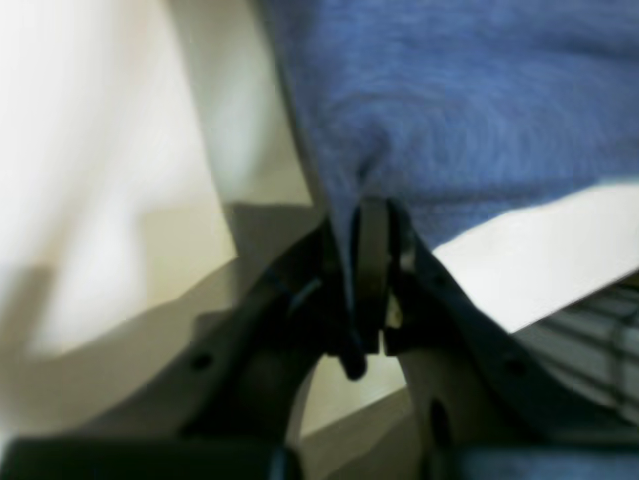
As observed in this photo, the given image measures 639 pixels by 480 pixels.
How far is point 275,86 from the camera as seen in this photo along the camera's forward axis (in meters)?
0.132

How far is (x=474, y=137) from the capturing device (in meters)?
0.150

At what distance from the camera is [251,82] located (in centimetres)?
13.3

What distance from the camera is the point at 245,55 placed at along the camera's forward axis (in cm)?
13.1

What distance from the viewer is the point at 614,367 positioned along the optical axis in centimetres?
20.4

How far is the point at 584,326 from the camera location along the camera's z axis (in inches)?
8.73

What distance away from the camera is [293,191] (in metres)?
0.142

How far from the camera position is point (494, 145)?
6.13 inches
